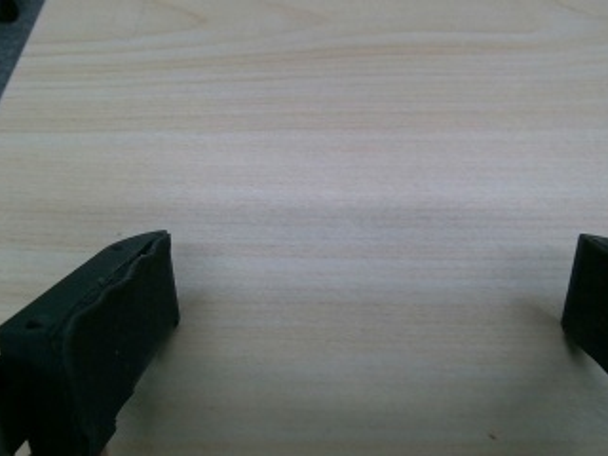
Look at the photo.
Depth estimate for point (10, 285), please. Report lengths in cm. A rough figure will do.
11
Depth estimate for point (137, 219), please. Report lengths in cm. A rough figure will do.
12
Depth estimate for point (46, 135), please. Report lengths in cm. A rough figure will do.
13
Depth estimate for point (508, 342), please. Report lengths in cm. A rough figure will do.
9
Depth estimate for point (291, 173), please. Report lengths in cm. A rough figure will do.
12
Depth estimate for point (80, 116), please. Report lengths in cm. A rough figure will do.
13
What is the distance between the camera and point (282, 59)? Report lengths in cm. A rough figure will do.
14
